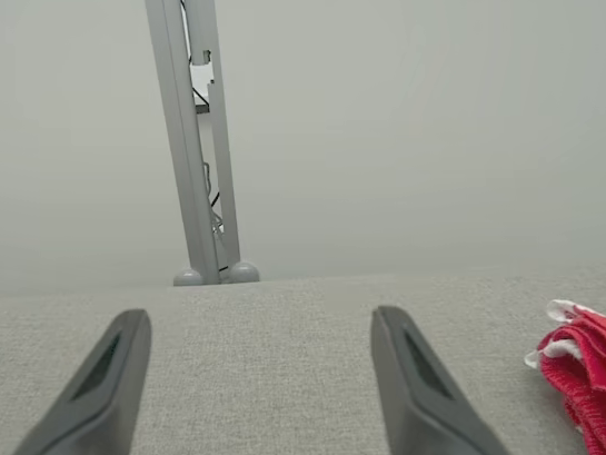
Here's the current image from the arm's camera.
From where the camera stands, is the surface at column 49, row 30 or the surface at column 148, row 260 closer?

surface at column 49, row 30

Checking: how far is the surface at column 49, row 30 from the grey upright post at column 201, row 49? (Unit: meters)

0.164

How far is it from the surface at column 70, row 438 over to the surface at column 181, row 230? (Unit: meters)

0.625

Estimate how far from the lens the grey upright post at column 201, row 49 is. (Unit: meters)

0.612

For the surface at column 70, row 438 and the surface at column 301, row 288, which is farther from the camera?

surface at column 301, row 288

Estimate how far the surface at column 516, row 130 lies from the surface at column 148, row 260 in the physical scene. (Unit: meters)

0.468

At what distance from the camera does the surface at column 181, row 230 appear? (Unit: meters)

0.683

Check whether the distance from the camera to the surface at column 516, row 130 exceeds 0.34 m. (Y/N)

Y

